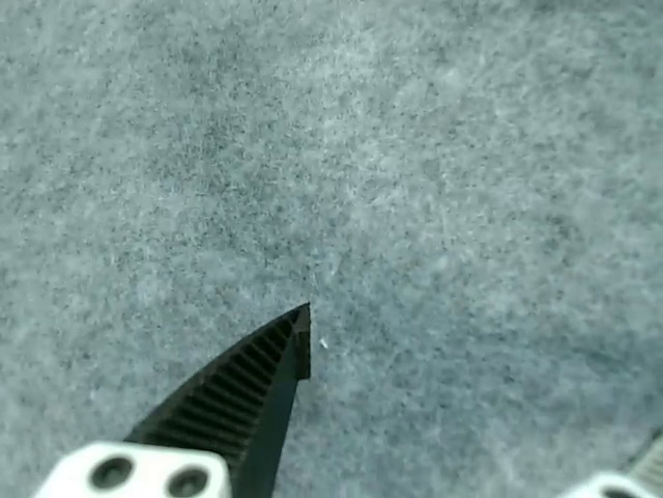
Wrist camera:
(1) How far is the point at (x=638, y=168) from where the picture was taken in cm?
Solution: 11.3 centimetres
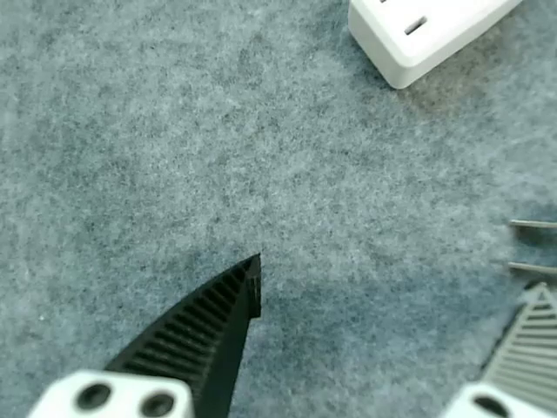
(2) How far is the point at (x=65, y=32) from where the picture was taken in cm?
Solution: 15.6 centimetres
